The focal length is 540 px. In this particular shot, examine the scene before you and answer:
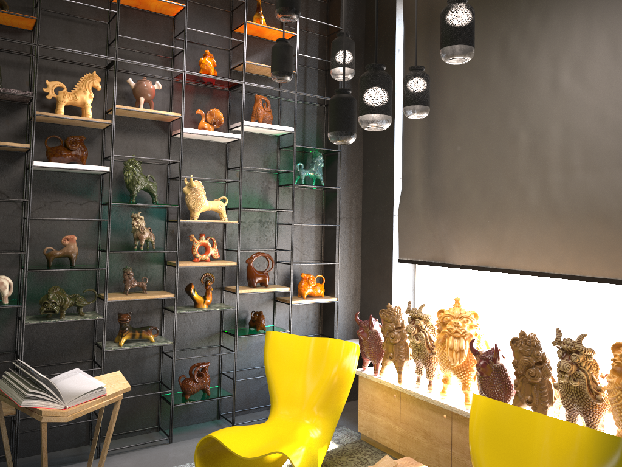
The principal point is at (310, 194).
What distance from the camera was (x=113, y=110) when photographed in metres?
3.76

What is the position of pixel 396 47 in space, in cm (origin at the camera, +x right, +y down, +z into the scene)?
(77, -131, 481)

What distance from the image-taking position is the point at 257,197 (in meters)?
4.67

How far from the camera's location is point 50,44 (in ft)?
12.5

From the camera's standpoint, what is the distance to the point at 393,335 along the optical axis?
3.69 metres

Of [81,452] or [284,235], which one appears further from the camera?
[284,235]

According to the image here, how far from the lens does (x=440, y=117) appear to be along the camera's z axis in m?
4.28

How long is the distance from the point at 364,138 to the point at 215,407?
270cm

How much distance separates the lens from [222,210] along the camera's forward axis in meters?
4.24

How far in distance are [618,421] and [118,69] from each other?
12.5ft

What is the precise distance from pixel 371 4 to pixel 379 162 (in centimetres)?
153

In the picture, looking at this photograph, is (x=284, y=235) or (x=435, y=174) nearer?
(x=435, y=174)

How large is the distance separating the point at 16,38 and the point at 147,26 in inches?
36.7

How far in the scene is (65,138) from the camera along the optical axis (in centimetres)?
383

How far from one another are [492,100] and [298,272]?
7.28ft

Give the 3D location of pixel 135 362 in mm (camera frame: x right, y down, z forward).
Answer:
(-1325, 1261, 4047)

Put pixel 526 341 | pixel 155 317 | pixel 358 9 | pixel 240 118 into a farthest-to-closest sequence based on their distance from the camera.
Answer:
pixel 358 9, pixel 240 118, pixel 155 317, pixel 526 341

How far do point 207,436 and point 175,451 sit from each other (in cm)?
99

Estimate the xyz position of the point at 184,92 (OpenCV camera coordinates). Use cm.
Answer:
(-96, -77, 405)

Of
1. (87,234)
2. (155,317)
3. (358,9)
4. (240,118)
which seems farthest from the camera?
(358,9)

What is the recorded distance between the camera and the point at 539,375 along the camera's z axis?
2.79 meters

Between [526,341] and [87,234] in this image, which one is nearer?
[526,341]

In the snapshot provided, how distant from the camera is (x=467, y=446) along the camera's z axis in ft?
10.5
